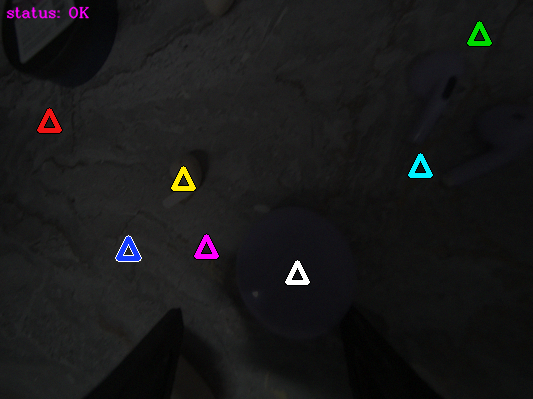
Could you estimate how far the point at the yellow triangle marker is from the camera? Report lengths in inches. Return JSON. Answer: {"value_in": 4.5}
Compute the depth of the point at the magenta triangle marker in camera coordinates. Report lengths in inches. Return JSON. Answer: {"value_in": 4.8}
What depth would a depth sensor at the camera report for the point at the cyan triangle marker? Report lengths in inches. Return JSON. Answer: {"value_in": 3.7}
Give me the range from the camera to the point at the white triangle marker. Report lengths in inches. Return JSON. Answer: {"value_in": 3.5}
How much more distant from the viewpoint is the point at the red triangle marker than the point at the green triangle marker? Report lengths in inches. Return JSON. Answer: {"value_in": 3.0}
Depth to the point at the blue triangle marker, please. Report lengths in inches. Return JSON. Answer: {"value_in": 5.4}
